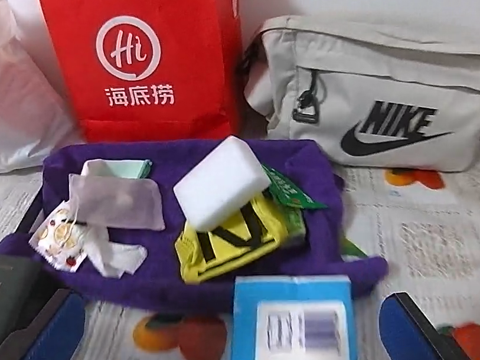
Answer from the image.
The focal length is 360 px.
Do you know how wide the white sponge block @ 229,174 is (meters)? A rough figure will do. 0.06m.
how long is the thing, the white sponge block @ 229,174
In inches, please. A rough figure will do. 3in.
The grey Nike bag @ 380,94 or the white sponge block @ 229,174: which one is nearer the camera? The white sponge block.
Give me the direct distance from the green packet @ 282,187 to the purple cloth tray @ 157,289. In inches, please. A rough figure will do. 6in.
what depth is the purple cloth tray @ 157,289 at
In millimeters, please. 299mm.
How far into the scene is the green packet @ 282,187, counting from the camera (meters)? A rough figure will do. 0.36m.
